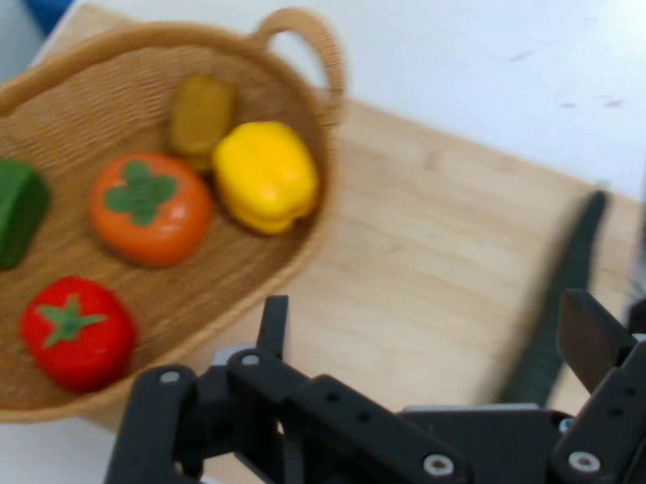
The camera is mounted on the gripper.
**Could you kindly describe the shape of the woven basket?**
The woven basket looks oval, with a rounded rim.

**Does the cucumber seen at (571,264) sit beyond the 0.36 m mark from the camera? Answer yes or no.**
yes

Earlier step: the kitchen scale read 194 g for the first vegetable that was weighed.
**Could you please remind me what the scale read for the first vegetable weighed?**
194 g

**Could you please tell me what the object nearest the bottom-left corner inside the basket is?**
It is a red tomato with a green stem top.

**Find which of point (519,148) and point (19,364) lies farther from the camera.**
point (519,148)

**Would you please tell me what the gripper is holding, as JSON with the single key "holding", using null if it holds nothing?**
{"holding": null}

